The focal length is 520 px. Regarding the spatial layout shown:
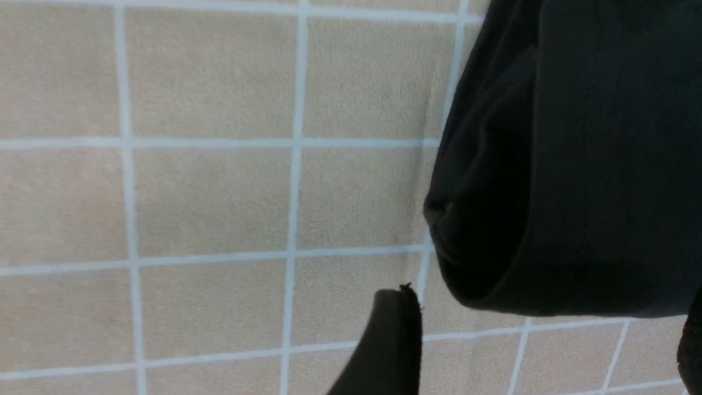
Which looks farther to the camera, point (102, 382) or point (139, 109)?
point (102, 382)

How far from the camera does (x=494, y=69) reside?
0.488 ft

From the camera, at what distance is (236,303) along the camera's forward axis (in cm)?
16.8

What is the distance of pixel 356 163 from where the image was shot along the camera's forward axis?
0.16 meters

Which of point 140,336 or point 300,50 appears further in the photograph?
point 140,336

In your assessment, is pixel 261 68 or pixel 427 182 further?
pixel 427 182

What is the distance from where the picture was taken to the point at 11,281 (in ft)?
0.49

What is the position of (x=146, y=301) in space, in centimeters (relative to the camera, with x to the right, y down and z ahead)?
(-6.2, 3.2, 16.1)

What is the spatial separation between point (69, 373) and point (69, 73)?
93 mm

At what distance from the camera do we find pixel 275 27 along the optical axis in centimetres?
13.9

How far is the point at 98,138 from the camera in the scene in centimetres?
14.0

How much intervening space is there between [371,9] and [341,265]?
0.08 meters

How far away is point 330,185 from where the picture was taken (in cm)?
15.9

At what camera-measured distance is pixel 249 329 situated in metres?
0.17

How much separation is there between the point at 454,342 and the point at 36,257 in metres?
0.14

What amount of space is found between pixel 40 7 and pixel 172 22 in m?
0.03

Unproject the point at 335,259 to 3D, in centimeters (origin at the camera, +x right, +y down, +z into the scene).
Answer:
(-0.5, 2.0, 17.0)
